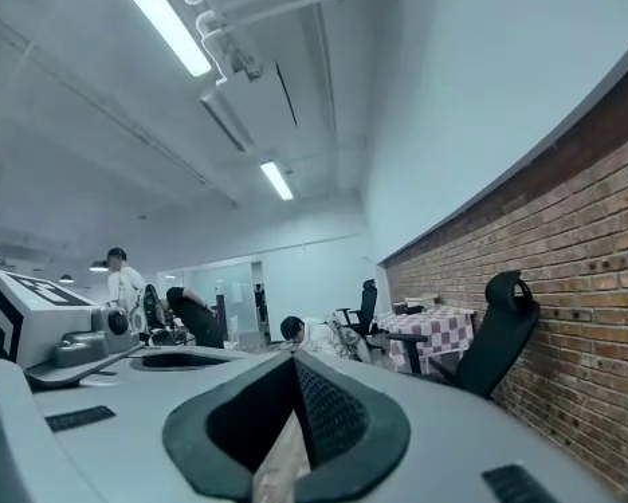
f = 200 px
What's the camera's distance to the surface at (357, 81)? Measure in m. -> 1.785
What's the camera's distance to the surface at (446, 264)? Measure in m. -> 1.595
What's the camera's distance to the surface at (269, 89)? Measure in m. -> 1.427
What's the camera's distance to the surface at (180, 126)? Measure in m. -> 2.070
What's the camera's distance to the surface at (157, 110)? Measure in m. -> 1.713
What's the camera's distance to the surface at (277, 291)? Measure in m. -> 4.198
